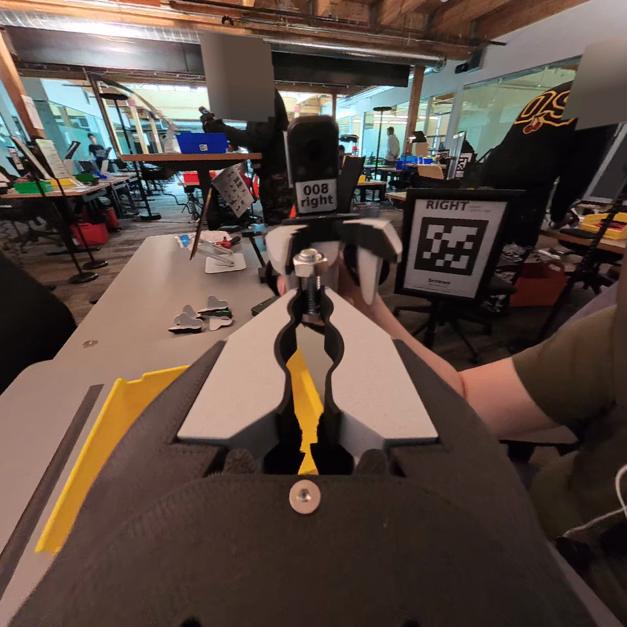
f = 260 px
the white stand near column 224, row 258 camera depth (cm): 112.1
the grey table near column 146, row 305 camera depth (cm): 86.8
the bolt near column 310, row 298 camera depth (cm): 13.2
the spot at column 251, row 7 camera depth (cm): 400.3
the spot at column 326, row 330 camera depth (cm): 10.7
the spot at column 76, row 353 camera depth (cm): 65.4
